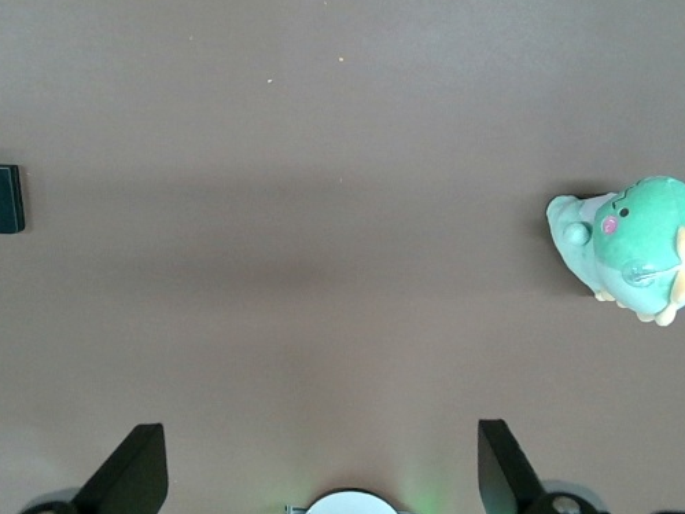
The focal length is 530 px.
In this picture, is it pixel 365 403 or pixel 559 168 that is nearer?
pixel 559 168

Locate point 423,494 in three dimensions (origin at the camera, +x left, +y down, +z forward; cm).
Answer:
(-11.3, 32.9, 74.5)

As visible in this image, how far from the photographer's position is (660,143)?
0.582 m

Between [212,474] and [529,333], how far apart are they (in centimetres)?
47.7

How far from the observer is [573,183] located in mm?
604

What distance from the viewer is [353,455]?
0.735 metres

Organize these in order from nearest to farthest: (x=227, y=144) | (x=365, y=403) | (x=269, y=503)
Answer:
(x=227, y=144) → (x=365, y=403) → (x=269, y=503)

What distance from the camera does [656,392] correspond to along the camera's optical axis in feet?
2.212

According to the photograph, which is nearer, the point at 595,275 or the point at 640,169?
the point at 595,275

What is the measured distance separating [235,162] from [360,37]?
0.662 ft

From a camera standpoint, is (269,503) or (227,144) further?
(269,503)

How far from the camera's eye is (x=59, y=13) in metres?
0.589

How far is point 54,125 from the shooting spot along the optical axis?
628 mm

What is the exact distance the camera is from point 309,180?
2.052 ft

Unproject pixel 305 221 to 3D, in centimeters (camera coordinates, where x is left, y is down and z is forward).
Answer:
(4.4, -4.2, 64.1)

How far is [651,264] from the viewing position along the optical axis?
44.8 cm

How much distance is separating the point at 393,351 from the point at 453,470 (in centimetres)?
19.8

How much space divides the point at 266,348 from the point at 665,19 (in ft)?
1.957

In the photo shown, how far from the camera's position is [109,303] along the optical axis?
692mm

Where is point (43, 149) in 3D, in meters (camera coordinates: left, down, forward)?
(0.358, -0.129, 0.637)

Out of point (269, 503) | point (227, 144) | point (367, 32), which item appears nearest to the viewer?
point (367, 32)

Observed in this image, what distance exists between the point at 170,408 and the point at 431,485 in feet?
1.224

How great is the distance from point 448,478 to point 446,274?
0.298 meters
